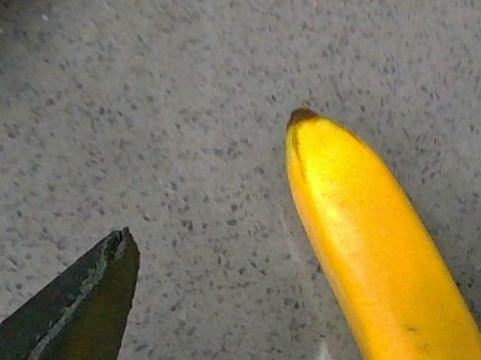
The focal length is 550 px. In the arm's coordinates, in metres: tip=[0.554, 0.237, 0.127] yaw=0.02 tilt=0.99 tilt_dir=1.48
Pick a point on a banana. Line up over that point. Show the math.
Banana: at (387, 277)
Going straight down, the gripper lands at: (275, 304)
Gap right in the image ≈ 0.027 m
Gap up in the image ≈ 0.003 m
Image right, in the arm's axes = (cos(yaw), sin(yaw)) = (cos(0.02), sin(0.02)) = (1.000, 0.020)
Image up, in the arm's axes = (-sin(yaw), cos(yaw)) = (-0.020, 1.000)
Move = gap right · image right + gap up · image up = 0.027 · (1.000, 0.020) + 0.003 · (-0.020, 1.000) = (0.027, 0.004) m
Target = tip + move = (0.554, 0.237) + (0.027, 0.004) = (0.581, 0.241) m
Length of the move = √(0.027² + 0.004²) = 0.027 m
Lined up before moving (within 0.02 m)? 0.027 ≥ 0.02, so no
